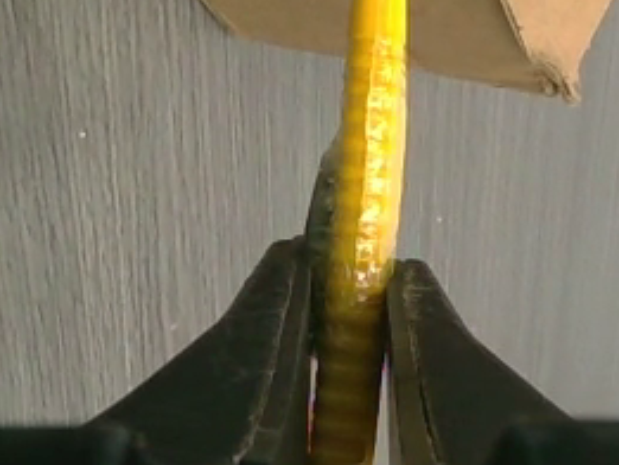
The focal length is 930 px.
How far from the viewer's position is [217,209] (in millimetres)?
298

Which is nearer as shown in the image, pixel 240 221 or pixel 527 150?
pixel 240 221

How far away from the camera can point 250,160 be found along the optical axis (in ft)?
0.995

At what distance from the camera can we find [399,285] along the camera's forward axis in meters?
0.123

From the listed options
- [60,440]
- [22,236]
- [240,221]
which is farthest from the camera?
[240,221]

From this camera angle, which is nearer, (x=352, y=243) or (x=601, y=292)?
(x=352, y=243)

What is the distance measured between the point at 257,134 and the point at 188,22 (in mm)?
50

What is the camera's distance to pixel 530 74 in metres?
0.210

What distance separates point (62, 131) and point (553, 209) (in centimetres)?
33.9

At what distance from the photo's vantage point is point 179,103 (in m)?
0.272

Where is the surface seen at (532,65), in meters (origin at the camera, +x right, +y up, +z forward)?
(0.050, 0.038, 0.205)

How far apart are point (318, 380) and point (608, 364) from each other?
0.601 metres

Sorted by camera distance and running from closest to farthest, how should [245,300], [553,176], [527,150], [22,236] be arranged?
1. [245,300]
2. [22,236]
3. [527,150]
4. [553,176]

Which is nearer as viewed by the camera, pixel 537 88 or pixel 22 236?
pixel 537 88

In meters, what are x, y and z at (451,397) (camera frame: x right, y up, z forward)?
(0.013, -0.015, 0.086)

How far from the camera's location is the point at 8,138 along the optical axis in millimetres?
232

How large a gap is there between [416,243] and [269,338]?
305 millimetres

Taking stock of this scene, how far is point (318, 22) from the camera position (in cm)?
24.0

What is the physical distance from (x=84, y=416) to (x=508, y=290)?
0.909 feet

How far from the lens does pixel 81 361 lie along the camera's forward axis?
27.4 cm

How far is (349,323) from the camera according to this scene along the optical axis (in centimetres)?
12.6

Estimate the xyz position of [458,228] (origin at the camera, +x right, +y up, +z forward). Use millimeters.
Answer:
(70, 2, 431)
